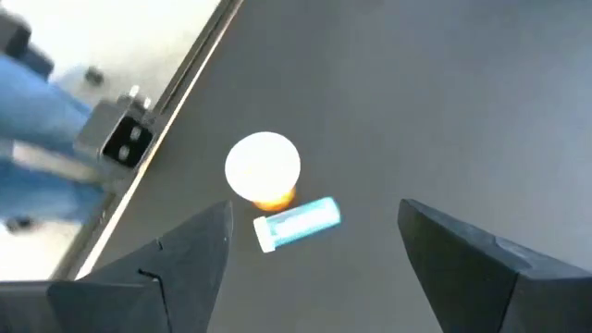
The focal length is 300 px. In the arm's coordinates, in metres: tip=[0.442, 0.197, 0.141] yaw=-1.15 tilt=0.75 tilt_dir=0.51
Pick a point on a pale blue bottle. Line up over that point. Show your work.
Pale blue bottle: at (298, 223)
Spot straight below the gripper: (323, 255)
Error right in the picture: about -0.018 m
Error up in the picture: about 0.022 m
Picture right, in the arm's axes = (cos(yaw), sin(yaw)) = (cos(-1.15), sin(-1.15)) = (0.408, -0.913)
Picture up, in the arm's axes = (-sin(yaw), cos(yaw)) = (0.913, 0.408)
Move = error right * picture right + error up * picture up = -0.018 * (0.408, -0.913) + 0.022 * (0.913, 0.408) = (0.013, 0.025) m
New position = tip + move = (0.442, 0.197) + (0.013, 0.025) = (0.455, 0.222) m
Distance to move = sqrt(0.013^2 + 0.025^2) = 0.028 m
Lined up before the move (within 0.02 m)? 0.028 >= 0.02, so no
